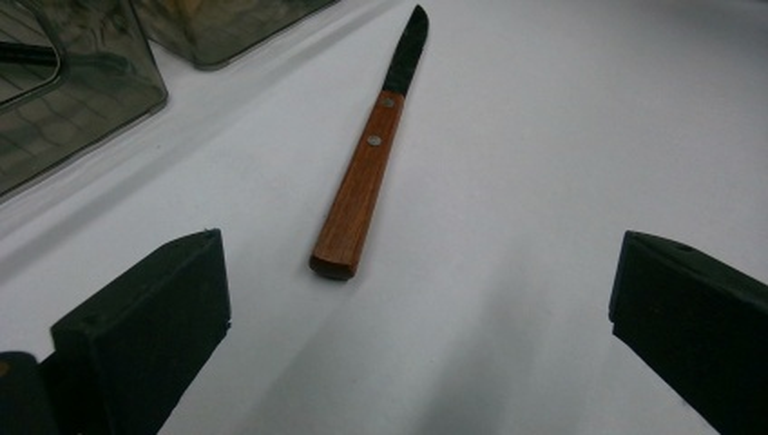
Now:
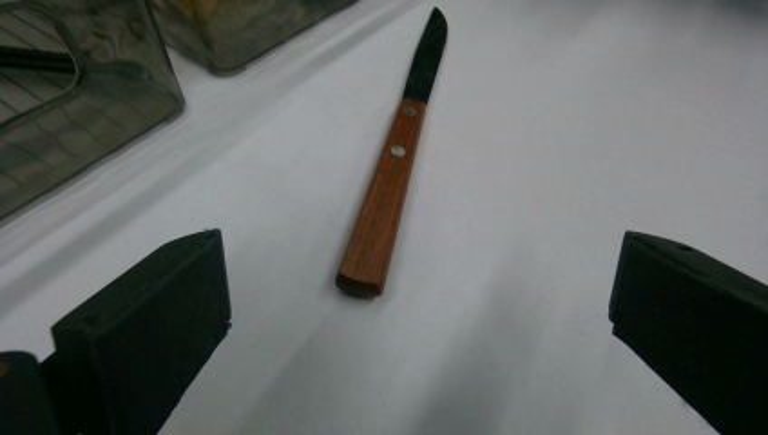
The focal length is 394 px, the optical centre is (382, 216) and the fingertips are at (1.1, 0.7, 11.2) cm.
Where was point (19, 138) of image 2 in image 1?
[2, 128]
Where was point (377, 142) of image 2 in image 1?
[355, 132]
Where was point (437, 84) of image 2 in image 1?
[417, 77]
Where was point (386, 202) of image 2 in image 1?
[361, 188]
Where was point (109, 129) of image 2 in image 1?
[92, 120]
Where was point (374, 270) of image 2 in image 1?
[346, 252]
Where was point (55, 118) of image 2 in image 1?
[37, 109]
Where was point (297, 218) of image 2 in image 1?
[275, 204]
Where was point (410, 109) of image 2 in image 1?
[387, 101]
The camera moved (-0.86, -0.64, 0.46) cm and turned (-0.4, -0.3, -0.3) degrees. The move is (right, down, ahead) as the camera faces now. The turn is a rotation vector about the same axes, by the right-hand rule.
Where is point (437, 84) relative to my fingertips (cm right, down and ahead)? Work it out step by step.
Match in image 1: (417, 77)
Lens distortion: small
With the camera's turn undone = (417, 77) rotated by (0.4, 0.3, 0.3) degrees = (420, 74)
Shift in x = 420 - 437 = -17 px
Pixels from centre = 420 - 382 = 38 px
Depth = (focal length × move right - pixels from centre × move ahead) / shift = (394 × (-0.86) - 38 × 0.46) / (-17) = (-338.84 - 17.48) / (-17) = -356.32 / (-17) = 21.0 cm
Right of the camera = (x - centre x) × depth / focal length = (437 - 382) × 21.0 / 394 = 2.9 cm
Down from the camera = (y - centre y) × depth / focal length = (84 - 216) × 21.0 / 394 = -7.0 cm
From the fingertips = (right, down, depth) - fingertips = (2.9, -7.0, 21.0) - (1.1, 0.7, 11.2) = (1.8, -7.7, 9.8) cm
Would the fingertips close on that exact spot? no
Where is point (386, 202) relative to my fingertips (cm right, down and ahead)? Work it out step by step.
Match in image 1: (361, 188)
Lens distortion: small
With the camera's turn undone = (361, 188) rotated by (0.4, 0.3, 0.3) degrees = (363, 185)
Shift in x = 363 - 386 = -23 px
Pixels from centre = 363 - 382 = -19 px
Depth = (focal length × move right - pixels from centre × move ahead) / shift = (394 × (-0.86) - (-19) × 0.46) / (-23) = (-338.84 - (-8.74)) / (-23) = -330.1 / (-23) = 14.4 cm
Right of the camera = (x - centre x) × depth / focal length = (386 - 382) × 14.4 / 394 = 0.1 cm
Down from the camera = (y - centre y) × depth / focal length = (202 - 216) × 14.4 / 394 = -0.5 cm
From the fingertips = (right, down, depth) - fingertips = (0.1, -0.5, 14.4) - (1.1, 0.7, 11.2) = (-1.0, -1.2, 3.2) cm
Would the fingertips close on that exact spot? no
